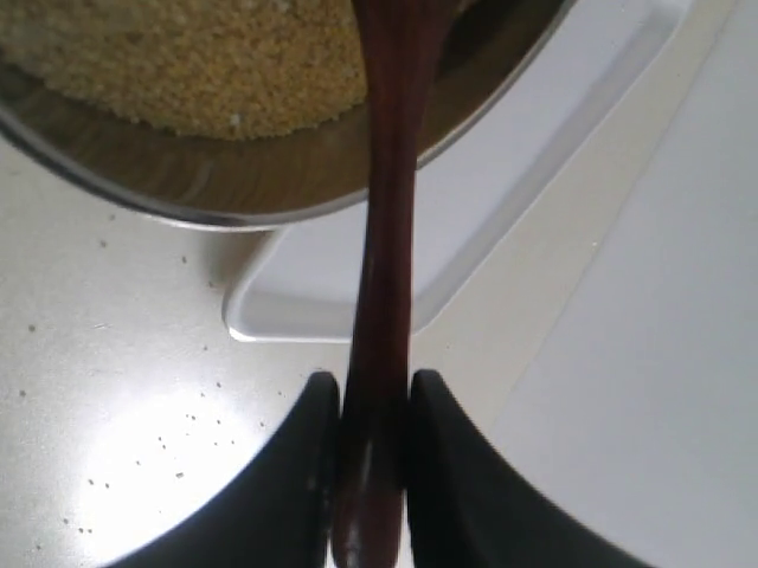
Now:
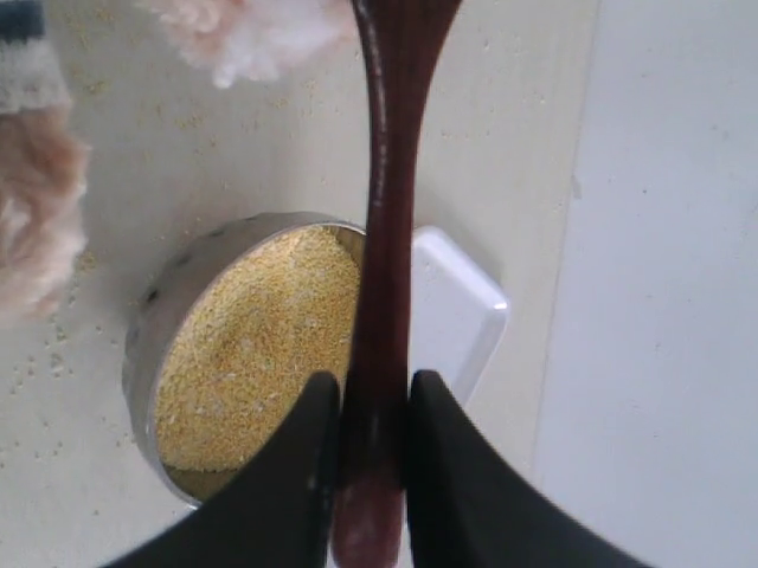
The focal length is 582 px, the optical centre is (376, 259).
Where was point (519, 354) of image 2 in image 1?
[653, 96]
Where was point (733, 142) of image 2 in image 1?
out of view
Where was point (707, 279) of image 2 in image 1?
out of view
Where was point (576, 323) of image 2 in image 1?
[746, 64]
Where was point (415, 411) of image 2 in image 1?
on the gripper
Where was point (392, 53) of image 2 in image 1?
moved
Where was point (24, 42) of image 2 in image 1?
out of view
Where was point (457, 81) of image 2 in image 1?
out of view
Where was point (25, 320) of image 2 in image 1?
out of view
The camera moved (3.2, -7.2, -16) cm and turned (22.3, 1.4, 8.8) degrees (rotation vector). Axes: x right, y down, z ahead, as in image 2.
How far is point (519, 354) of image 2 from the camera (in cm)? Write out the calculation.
Same point in image 1: (653, 96)
Lens distortion: small
With the camera's turn undone = (653, 96) rotated by (-22.3, -1.4, -8.8) degrees = (615, 289)
Parallax in x = 615 − 519 = 96 px
Pixels from centre = 615 − 376 = 239 px
Depth = (focal length × move right − pixels from centre × move ahead) / parallax = (582 × 3.2 − 239 × (-16)) / 96 = (1862.4 − (-3824)) / 96 = 5686.4 / 96 = 59.2 cm
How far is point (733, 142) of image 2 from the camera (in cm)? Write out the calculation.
Same point in image 1: out of view, so can't triangulate
Depth ≈ 45.1 cm
